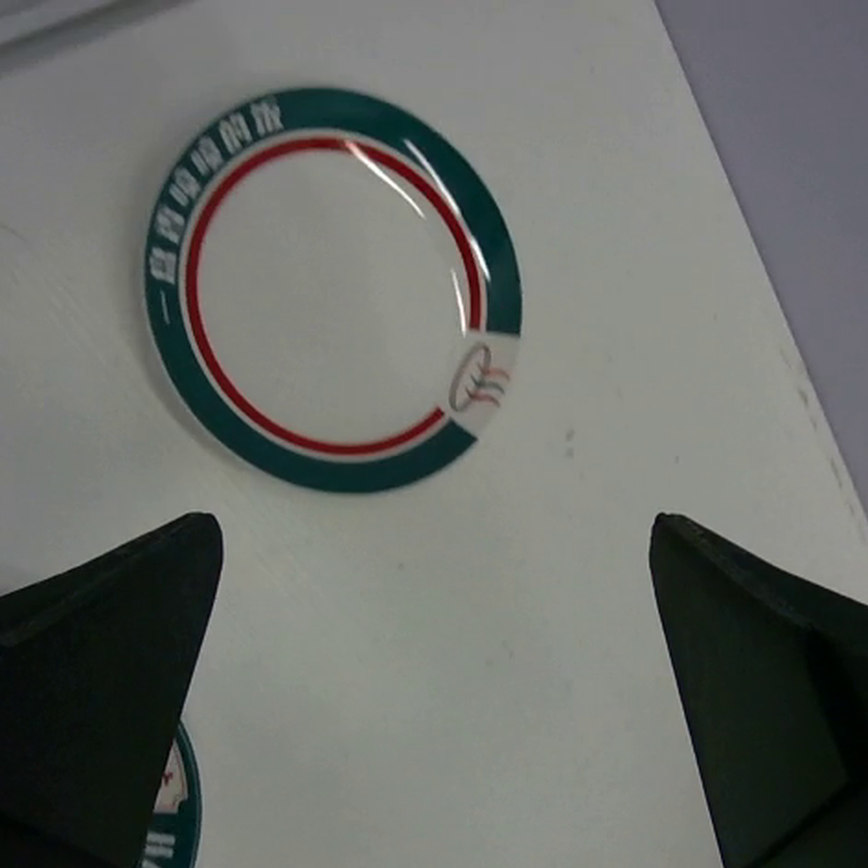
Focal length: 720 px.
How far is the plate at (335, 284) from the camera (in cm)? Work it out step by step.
Real size ≈ 19.7 cm
Edge pixels: (332, 89), (332, 490)
Size in pixels = 490 - 89 = 401 px
Distance = focal length · real size / size in pixels = 720 · 19.7 / 401 = 35.4 cm
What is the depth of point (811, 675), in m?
0.082
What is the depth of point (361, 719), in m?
0.368
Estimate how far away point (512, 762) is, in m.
0.422
